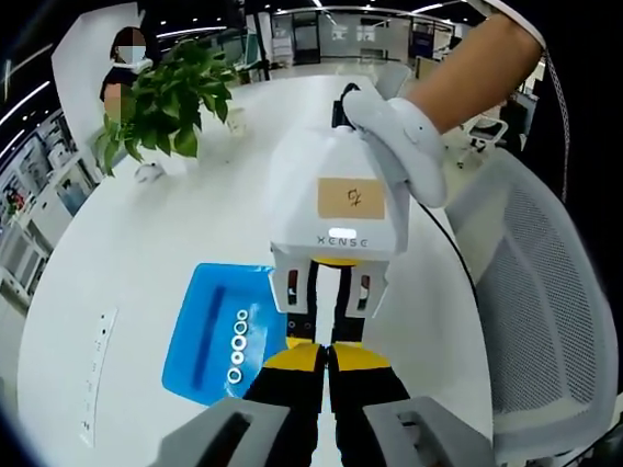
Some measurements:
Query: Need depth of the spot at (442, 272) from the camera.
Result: Roughly 29.0 centimeters from the viewpoint.
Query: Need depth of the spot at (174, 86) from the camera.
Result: Roughly 33.1 centimeters from the viewpoint.
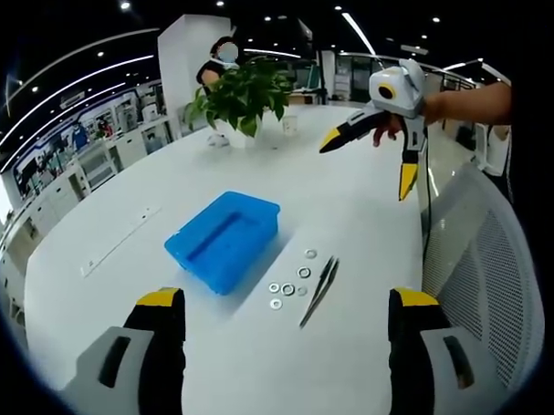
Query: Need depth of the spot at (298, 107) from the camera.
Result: Roughly 145.9 centimeters from the viewpoint.
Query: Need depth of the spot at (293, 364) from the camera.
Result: Roughly 16.4 centimeters from the viewpoint.
